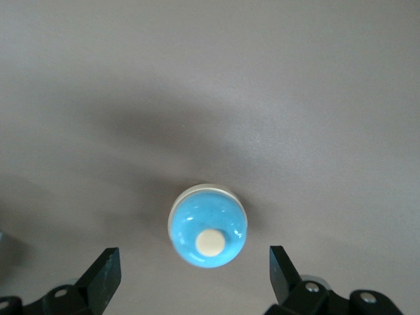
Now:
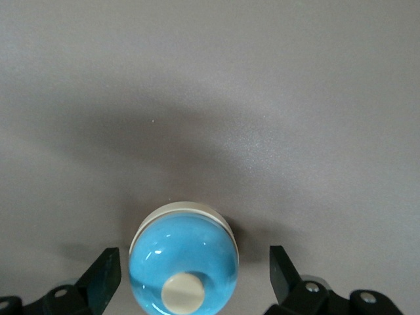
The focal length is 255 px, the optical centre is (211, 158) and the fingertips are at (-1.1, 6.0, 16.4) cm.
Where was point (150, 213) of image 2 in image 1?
[180, 192]
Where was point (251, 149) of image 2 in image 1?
[254, 144]
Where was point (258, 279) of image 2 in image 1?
[261, 241]
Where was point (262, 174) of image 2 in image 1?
[262, 163]
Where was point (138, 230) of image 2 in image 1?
[174, 204]
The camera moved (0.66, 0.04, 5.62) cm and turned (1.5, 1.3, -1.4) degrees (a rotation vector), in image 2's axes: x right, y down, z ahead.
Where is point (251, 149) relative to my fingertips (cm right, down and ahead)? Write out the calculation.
Match in image 1: (254, 144)
Lens distortion: small
Corrected for the turn = (254, 144) rotated by (-1.5, -1.3, 1.4) degrees = (248, 152)
Shift in x = 248 - 251 = -3 px, too small to triangulate
Depth by eye ≈ 15.1 cm
Right of the camera = (x - centre x) · depth / focal length = (251 - 211) · 15.1 / 255 = 2.4 cm
Down from the camera = (y - centre y) · depth / focal length = (149 - 158) · 15.1 / 255 = -0.5 cm
From the fingertips = (right, down, depth) - fingertips = (2.4, -0.5, 15.1) - (-1.1, 6.0, 16.4) = (3.5, -6.5, -1.3) cm
Between the fingers? no
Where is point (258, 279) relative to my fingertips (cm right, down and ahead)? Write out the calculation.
Match in image 1: (261, 241)
Lens distortion: small
Corrected for the turn = (261, 241) rotated by (-1.5, -1.3, 1.4) degrees = (253, 249)
Shift in y = 249 - 279 = -30 px
Pixels from centre = 249 - 158 = 91 px
Depth = (focal length · move down - pixels from centre · move ahead) / shift = (255 · 0.04 - 91 · 5.62) / (-30) = (10.2 - 511.42) / (-30) = -501.22 / (-30) = 16.7 cm
Right of the camera = (x - centre x) · depth / focal length = (258 - 211) · 16.7 / 255 = 3.1 cm
Down from the camera = (y - centre y) · depth / focal length = (279 - 158) · 16.7 / 255 = 7.9 cm
From the fingertips = (right, down, depth) - fingertips = (3.1, 7.9, 16.7) - (-1.1, 6.0, 16.4) = (4.2, 1.9, 0.3) cm
Between the fingers? no
